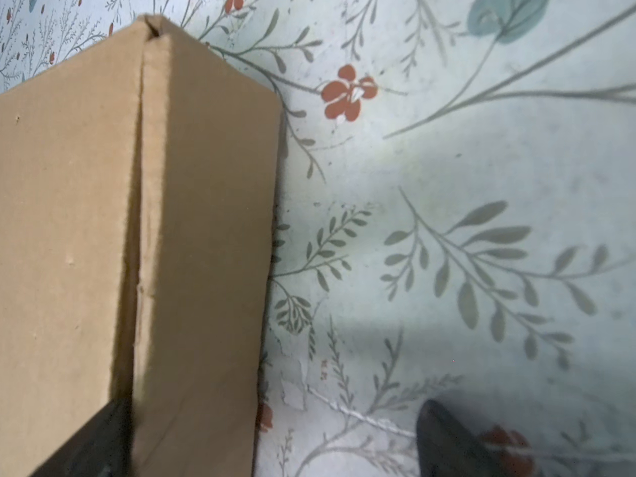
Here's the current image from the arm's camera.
> So is the cardboard box seen at (x=104, y=292) left of the fingers, or right of them? Reply in plain English.
I'd say left.
> What is the forward (approach-axis) distance from the jaw tips to the cardboard box seen at (x=104, y=292)? Reply in plain English.
1.6 centimeters forward.
> In the image, to point at the cardboard box seen at (x=104, y=292), up or down for the end effector? Reply in plain English.
Shift up.
